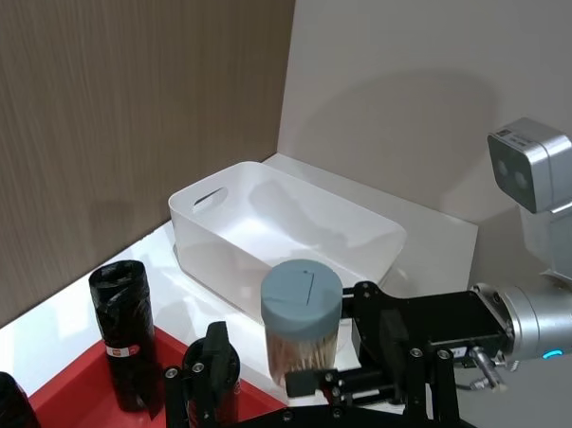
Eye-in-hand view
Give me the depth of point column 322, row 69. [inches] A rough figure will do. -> It's 30 inches away.
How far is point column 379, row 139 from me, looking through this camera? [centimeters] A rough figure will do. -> The depth is 77 centimeters.
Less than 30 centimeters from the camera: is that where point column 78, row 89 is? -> no
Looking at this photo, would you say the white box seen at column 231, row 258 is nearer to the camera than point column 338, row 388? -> no
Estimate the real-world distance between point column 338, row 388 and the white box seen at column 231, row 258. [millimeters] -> I get 263 millimeters.
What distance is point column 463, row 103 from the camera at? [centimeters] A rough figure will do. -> 67 centimeters from the camera.
